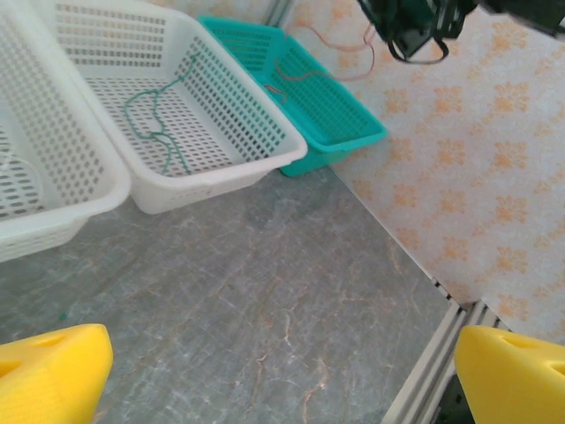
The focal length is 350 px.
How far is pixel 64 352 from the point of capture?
7.6 cm

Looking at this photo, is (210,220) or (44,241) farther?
(210,220)

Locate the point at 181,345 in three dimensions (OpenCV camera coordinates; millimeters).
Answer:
(-97, 134, 348)

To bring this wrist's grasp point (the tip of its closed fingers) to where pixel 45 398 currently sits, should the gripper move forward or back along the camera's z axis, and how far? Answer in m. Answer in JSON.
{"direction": "back", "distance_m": 0.024}

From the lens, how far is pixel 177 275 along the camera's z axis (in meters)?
0.394

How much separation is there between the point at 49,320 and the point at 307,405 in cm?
26.9

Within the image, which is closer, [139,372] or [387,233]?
[139,372]

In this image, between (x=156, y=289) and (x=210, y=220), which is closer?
(x=156, y=289)

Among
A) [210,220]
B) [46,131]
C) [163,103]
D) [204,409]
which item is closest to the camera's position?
[204,409]

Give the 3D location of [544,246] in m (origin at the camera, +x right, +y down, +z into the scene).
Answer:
(0.449, 0.056, 0.581)

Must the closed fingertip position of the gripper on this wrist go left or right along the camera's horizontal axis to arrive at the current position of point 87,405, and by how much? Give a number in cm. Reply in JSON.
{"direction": "left", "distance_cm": 4.8}

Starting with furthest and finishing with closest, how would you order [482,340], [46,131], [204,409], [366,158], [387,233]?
[366,158], [387,233], [46,131], [204,409], [482,340]

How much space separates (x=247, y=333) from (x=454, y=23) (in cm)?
37.8

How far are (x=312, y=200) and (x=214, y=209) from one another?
19.6 cm

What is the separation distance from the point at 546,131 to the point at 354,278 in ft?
1.248

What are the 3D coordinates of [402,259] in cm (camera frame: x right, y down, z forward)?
(22.5, 8.4, 62.8)

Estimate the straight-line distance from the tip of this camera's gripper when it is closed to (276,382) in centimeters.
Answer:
31.5

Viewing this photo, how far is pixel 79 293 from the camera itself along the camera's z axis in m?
0.333

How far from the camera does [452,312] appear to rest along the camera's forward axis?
1.988 ft

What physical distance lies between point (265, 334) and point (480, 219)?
468mm

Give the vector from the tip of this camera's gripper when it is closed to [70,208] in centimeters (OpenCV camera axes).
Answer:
(-16.3, -3.8, 17.4)

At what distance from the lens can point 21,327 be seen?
294 millimetres

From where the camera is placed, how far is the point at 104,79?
534 mm

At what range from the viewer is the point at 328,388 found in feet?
1.304

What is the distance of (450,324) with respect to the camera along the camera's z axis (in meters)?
0.581

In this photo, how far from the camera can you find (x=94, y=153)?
1.060 feet

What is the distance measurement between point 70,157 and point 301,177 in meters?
0.383
